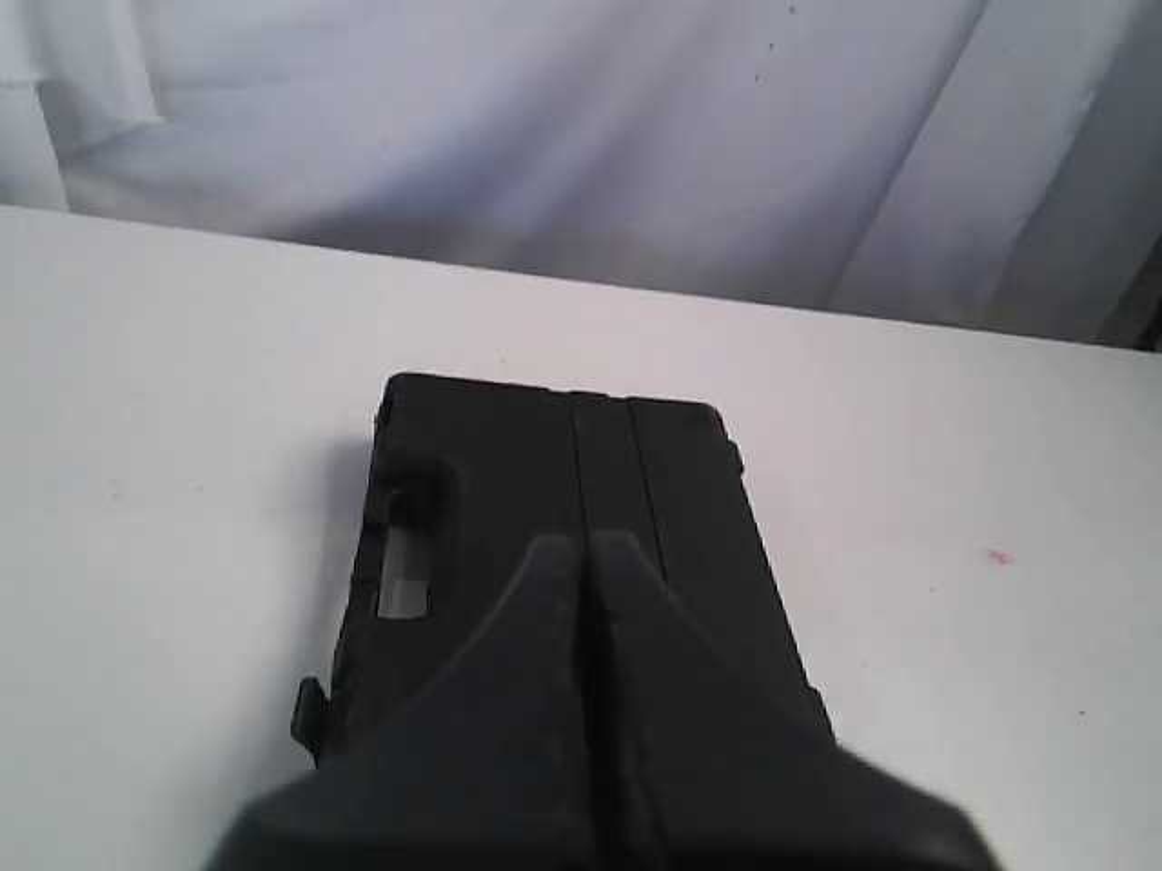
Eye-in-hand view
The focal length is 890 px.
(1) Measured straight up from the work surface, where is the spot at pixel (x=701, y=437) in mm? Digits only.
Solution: 57
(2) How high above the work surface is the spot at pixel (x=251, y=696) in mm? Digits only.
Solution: 0
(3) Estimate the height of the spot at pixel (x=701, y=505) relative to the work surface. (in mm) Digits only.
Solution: 56
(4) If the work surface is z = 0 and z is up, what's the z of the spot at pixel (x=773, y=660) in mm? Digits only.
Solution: 61
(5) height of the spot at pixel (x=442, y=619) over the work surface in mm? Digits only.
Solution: 60
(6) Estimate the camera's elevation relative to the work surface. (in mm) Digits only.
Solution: 388
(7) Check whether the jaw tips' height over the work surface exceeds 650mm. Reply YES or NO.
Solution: NO.
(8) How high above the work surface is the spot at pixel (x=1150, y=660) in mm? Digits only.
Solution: 0
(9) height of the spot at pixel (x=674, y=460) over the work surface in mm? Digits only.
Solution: 56
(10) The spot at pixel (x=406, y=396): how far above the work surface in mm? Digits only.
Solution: 57
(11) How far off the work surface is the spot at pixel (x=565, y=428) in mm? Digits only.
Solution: 57
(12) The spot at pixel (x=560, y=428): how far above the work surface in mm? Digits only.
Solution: 57
